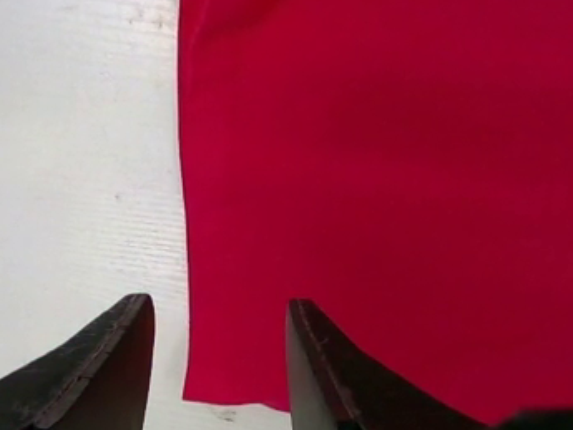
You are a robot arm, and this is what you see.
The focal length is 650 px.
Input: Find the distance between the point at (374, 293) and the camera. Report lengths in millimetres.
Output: ~296 mm
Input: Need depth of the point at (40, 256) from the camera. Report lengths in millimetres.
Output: ~314 mm
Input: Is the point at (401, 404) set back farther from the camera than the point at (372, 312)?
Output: no
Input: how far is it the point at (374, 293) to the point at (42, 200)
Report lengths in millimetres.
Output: ~164 mm
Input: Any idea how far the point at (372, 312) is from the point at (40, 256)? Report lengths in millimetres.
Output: ~163 mm
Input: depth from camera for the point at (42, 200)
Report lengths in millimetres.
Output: ~307 mm
